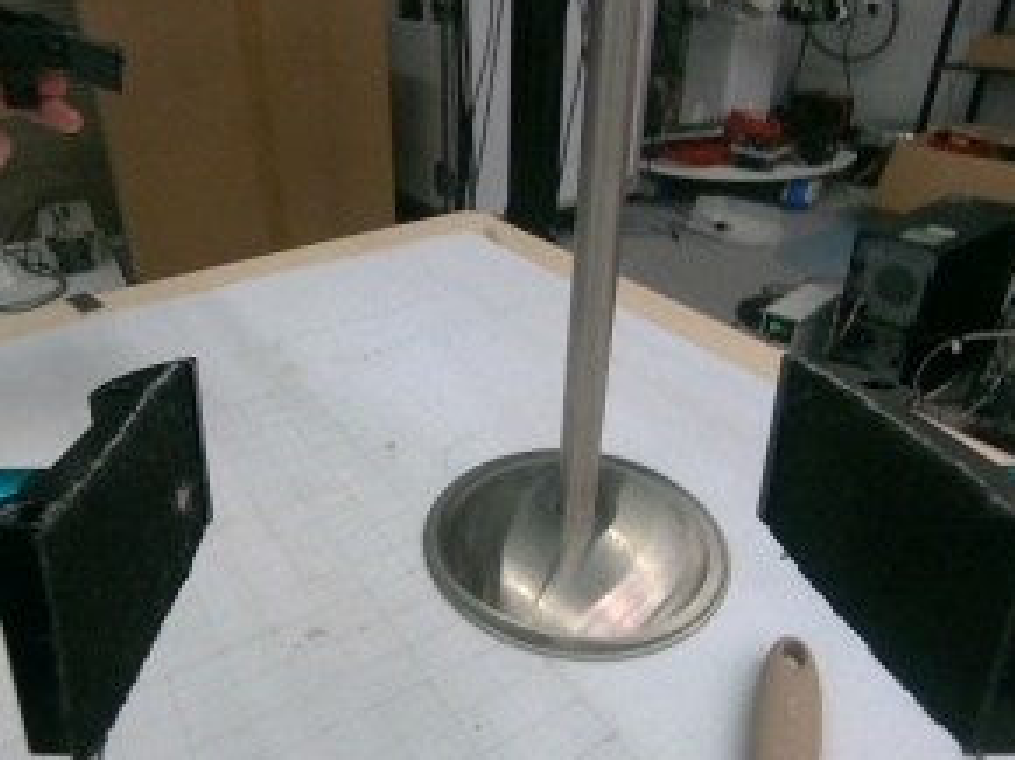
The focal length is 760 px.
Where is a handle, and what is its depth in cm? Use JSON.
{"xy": [789, 691], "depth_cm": 28.2}
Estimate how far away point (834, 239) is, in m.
2.461
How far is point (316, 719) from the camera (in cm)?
29.9
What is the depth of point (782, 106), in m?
3.102
